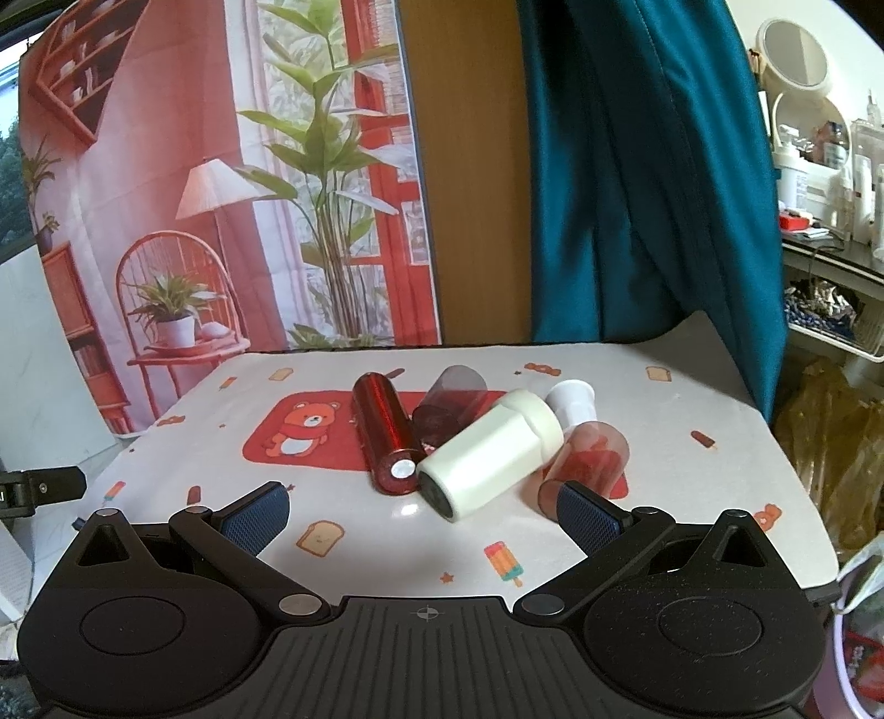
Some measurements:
Does a 1.4 inches opening suffice to grasp the shiny red bottle at pixel [387, 437] across its width? Reply YES or NO.
Answer: NO
What's the depth to the white tablecloth at pixel [636, 421]? A rough figure will do.
Answer: That's 18 inches.
Looking at this photo, what's the depth of the shiny red bottle at pixel [387, 437]? A rough figure will do.
Answer: I'd say 17 inches.
which is nearer, the white lid at pixel [541, 418] or the teal curtain at pixel [636, 192]
Answer: The white lid sits closer.
How far is the white tablecloth at pixel [636, 421] from the white lid at pixel [541, 418]? A rough figure will do.
Answer: Roughly 7 inches.
